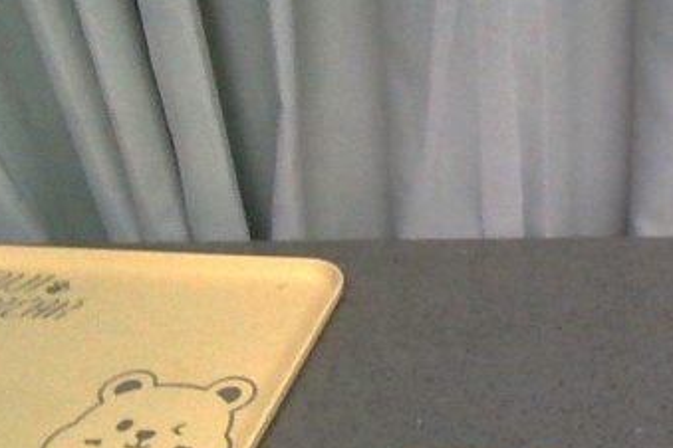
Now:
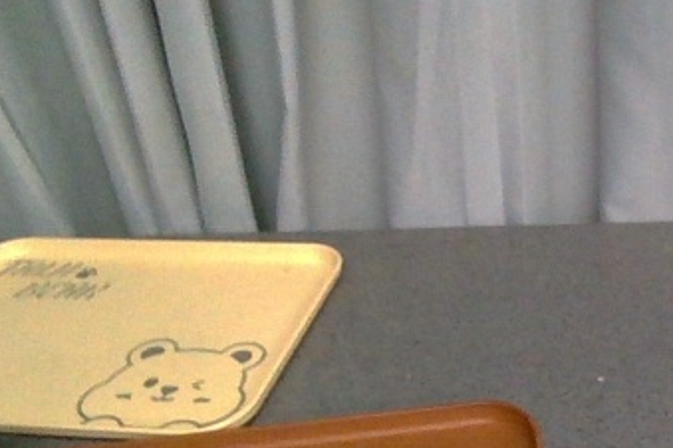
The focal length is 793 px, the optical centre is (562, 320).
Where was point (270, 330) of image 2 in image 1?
[263, 361]
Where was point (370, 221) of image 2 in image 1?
[375, 229]
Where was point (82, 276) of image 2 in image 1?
[52, 291]
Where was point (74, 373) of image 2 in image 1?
[38, 412]
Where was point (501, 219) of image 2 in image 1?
[520, 230]
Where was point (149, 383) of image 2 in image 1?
[123, 426]
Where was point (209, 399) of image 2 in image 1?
[191, 447]
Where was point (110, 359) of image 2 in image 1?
[79, 395]
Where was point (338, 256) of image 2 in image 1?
[339, 273]
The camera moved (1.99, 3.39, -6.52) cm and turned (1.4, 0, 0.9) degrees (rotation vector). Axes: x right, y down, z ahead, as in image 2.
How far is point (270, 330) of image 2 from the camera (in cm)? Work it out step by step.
Match in image 1: (263, 361)
Lens distortion: small
Corrected for the turn = (263, 361) rotated by (-1.4, 0, -0.9) degrees = (263, 385)
Parallax in y = 385 - 330 = 55 px
Pixels from centre = 385 - 320 = 65 px
Depth = (focal length × move down - pixels from centre × move ahead) / parallax = (793 × 3.39 - 65 × (-6.52)) / 55 = (2688.27 - (-423.8)) / 55 = 3112.07 / 55 = 56.6 cm
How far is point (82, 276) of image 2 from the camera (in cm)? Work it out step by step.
Match in image 1: (52, 291)
Lens distortion: small
Corrected for the turn = (52, 291) rotated by (-1.4, 0, -0.9) degrees = (52, 318)
Parallax in y = 318 - 276 = 42 px
Pixels from centre = 318 - 320 = -2 px
Depth = (focal length × move down - pixels from centre × move ahead) / parallax = (793 × 3.39 - (-2) × (-6.52)) / 42 = (2688.27 - 13.04) / 42 = 2675.23 / 42 = 63.7 cm
